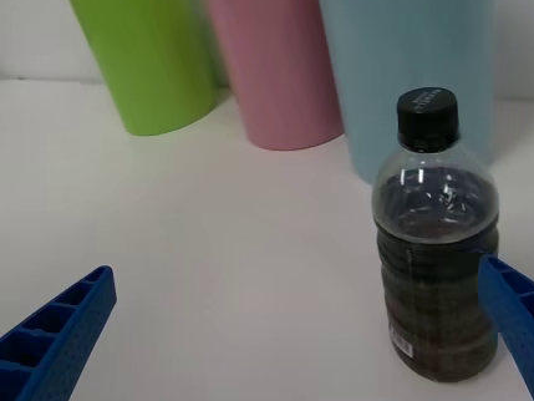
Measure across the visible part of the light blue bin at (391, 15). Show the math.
True span ≈ 14.3 cm
Edge pixels: (332, 64), (492, 36)
Span in the image = √((492 - 332)² + (64 - 36)²) = 162 px
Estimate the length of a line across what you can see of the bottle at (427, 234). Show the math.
True span ≈ 6.3 cm
Edge pixels: (377, 234), (497, 234)
Span in the image = 497 - 377 = 120 px
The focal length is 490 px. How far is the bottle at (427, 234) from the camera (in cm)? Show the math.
Depth = focal length · true span / span in the image = 490 · 6.3 / 120 = 25.7 cm
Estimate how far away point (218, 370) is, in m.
0.345
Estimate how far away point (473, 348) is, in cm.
28.8
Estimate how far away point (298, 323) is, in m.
0.367
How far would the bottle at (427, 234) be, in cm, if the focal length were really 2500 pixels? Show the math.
Depth = focal length · true span / span in the image = 2500 · 6.3 / 120 = 131.2 cm
